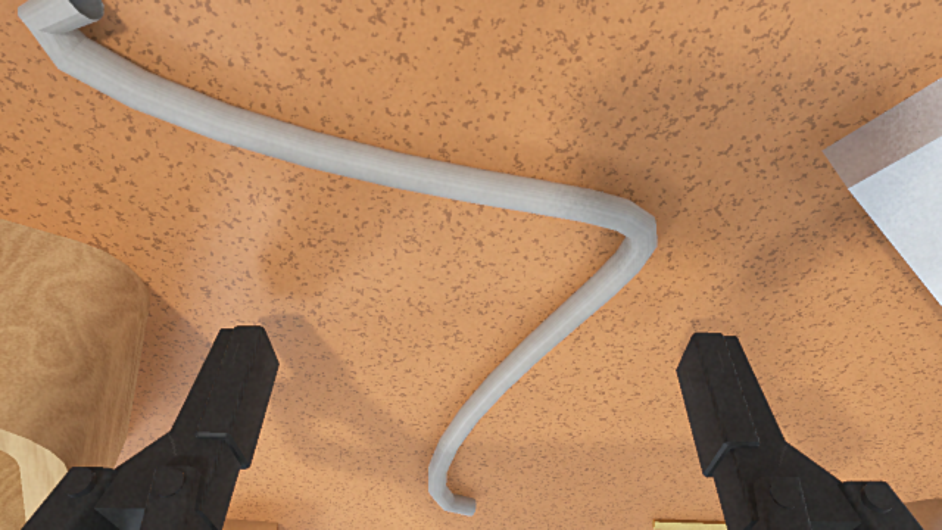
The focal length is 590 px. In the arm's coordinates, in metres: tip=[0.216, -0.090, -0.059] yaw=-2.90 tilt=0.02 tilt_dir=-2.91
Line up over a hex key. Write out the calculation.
Hex key: pixel (688, 524)
Going straight down, the gripper lands at: (476, 307)
Gap right in the picture ≈ 0.083 m
Gap up in the picture ≈ -0.129 m
Picture right, in the arm's axes = (cos(yaw), sin(yaw)) = (cos(-2.90), sin(-2.90)) = (-0.971, -0.239)
Picture up, in the arm's axes = (-sin(yaw), cos(yaw)) = (0.239, -0.971)
Move = gap right * picture right + gap up * picture up = 0.083 * (-0.971, -0.239) + (-0.129) * (0.239, -0.971) = (-0.111, 0.105) m
New position = tip + move = (0.216, -0.090) + (-0.111, 0.105) = (0.105, 0.015) m
Length of the move = sqrt((-0.111)^2 + 0.105^2) = 0.153 m
Lined up before moving (within 0.02 m)? 0.153 >= 0.02, so no
